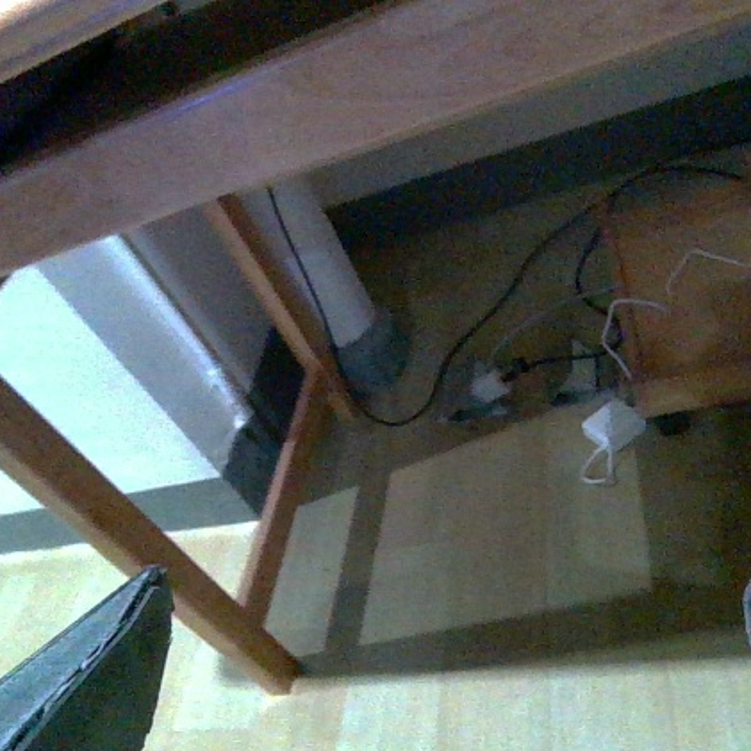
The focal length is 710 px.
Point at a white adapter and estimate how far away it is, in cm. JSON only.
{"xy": [616, 423], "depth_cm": 94.0}
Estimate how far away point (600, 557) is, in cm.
85.7
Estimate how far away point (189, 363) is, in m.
1.008
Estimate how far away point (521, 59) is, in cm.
30.3
